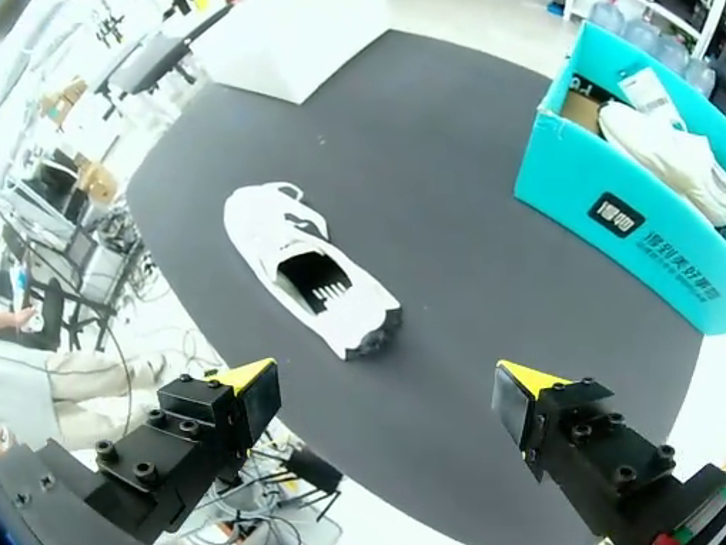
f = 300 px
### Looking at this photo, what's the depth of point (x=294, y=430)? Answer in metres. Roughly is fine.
~0.34 metres

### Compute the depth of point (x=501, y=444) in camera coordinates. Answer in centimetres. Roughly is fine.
~27 centimetres

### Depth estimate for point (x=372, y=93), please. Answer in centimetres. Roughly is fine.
~46 centimetres

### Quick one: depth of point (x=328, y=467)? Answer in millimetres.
~878 millimetres

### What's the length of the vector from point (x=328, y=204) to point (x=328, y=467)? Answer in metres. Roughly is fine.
~0.90 metres

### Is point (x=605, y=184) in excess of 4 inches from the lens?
Yes

